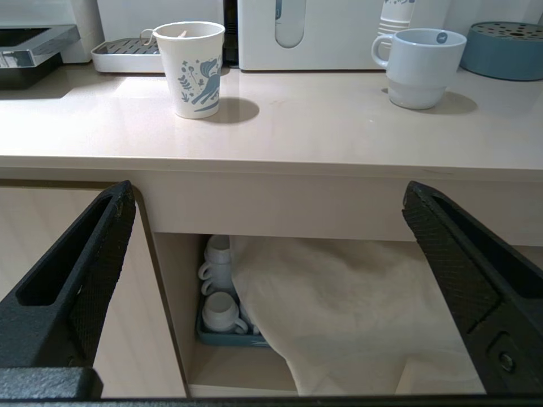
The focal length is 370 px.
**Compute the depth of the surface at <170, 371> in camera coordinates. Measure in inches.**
23.4 in

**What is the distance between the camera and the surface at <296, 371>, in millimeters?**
650 mm

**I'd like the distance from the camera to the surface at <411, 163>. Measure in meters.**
0.357 m

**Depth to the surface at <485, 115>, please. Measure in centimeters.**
44.7 cm

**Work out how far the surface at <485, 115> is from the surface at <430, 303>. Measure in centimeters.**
33.7 cm

